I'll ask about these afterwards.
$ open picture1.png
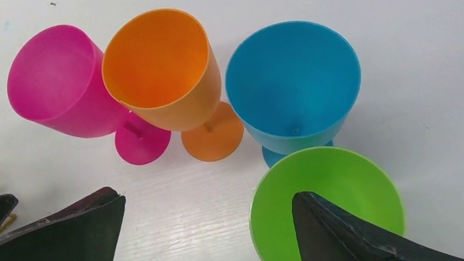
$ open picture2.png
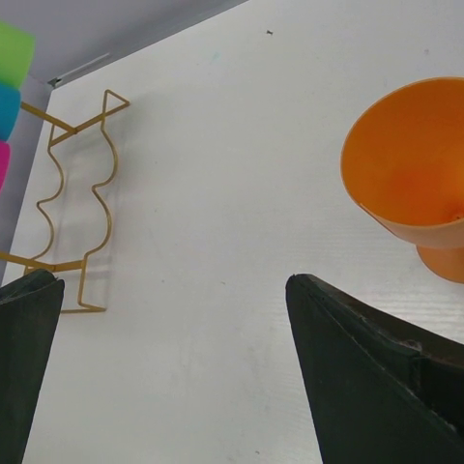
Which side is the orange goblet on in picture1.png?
Left
